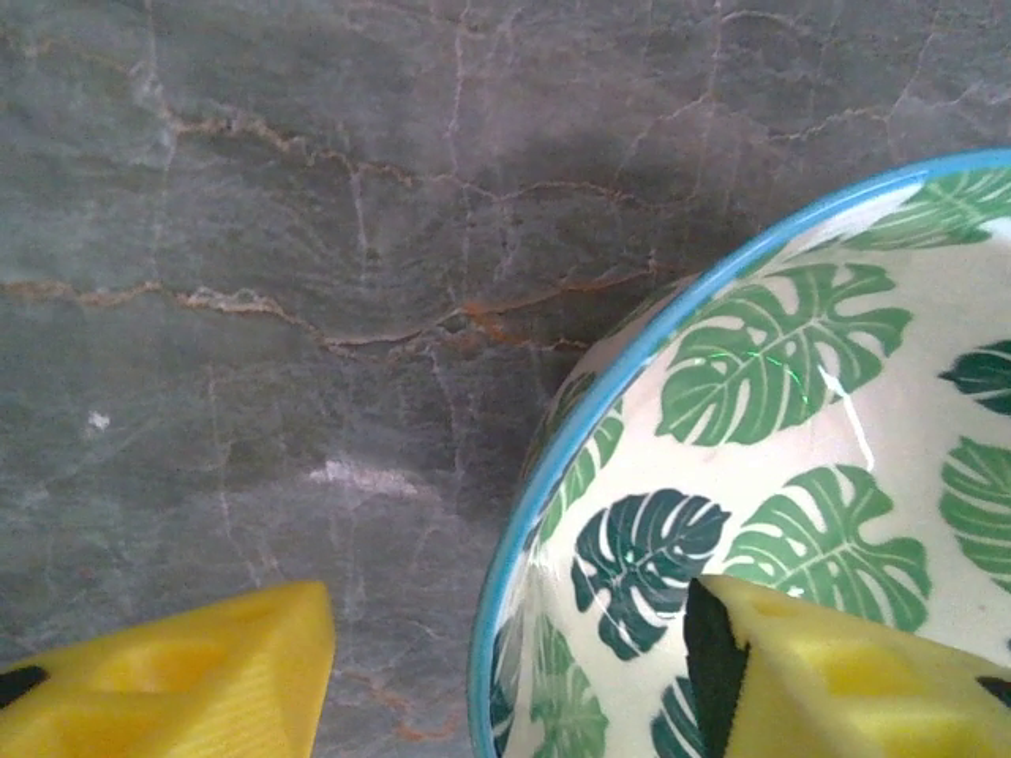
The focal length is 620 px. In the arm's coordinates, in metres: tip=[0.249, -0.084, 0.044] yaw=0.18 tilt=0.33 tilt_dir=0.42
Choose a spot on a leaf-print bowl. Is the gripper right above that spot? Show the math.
Leaf-print bowl: pixel (792, 425)
Spot straight below the gripper: (505, 610)
Offset right in the image ~ 0.070 m
Offset up in the image ~ 0.009 m
Image right, in the arm's axes = (cos(yaw), sin(yaw)) = (cos(0.18), sin(0.18)) = (0.984, 0.179)
Image up, in the arm's axes = (-sin(yaw), cos(yaw)) = (-0.179, 0.984)
Move = offset right * image right + offset up * image up = 0.070 * (0.984, 0.179) + 0.009 * (-0.179, 0.984) = (0.067, 0.021) m
Goal = tip + move = (0.249, -0.084) + (0.067, 0.021) = (0.316, -0.063) m
Length of the move = sqrt(0.067**2 + 0.021**2) = 0.070 m
Lined up (within 0.02 m)? 0.070 >= 0.02, so no
